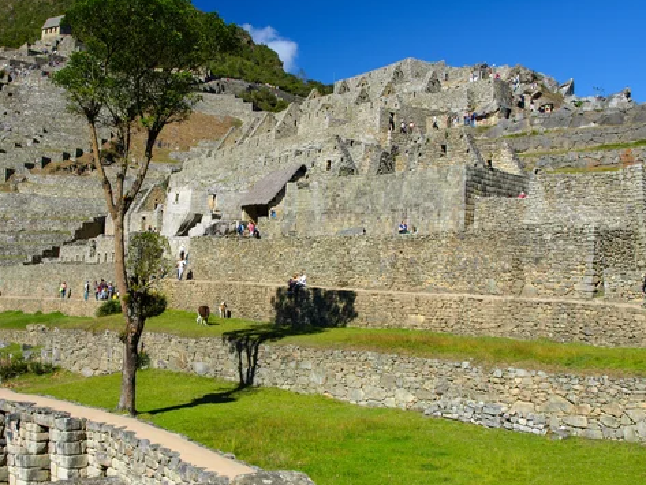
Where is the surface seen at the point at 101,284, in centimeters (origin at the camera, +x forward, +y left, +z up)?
(3558, 1092, -209)

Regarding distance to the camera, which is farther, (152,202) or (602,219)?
(152,202)

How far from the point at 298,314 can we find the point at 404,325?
474 centimetres

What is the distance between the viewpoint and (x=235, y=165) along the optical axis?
154ft

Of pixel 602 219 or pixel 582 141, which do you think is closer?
pixel 602 219

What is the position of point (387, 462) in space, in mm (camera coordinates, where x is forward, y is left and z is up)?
(12435, -1099, -3767)

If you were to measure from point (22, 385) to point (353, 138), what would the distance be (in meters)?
21.2

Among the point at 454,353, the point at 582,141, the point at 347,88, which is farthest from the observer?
the point at 347,88

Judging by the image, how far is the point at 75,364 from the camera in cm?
2725

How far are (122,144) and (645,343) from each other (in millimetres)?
14619

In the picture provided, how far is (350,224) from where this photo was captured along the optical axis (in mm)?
29729

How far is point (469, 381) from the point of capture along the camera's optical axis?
1537cm

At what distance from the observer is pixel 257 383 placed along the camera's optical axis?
793 inches

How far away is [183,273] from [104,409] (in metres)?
14.1

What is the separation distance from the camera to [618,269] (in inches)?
716

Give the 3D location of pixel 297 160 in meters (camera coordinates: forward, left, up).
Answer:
(37.61, 1.35, 4.24)

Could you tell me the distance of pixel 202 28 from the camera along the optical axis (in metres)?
20.6

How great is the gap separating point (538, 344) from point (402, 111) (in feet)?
86.9

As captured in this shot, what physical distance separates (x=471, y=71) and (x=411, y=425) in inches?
1663

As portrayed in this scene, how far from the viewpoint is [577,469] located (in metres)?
11.6

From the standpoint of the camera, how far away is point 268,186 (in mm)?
36595

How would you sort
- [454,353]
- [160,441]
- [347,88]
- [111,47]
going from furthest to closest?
[347,88], [111,47], [454,353], [160,441]
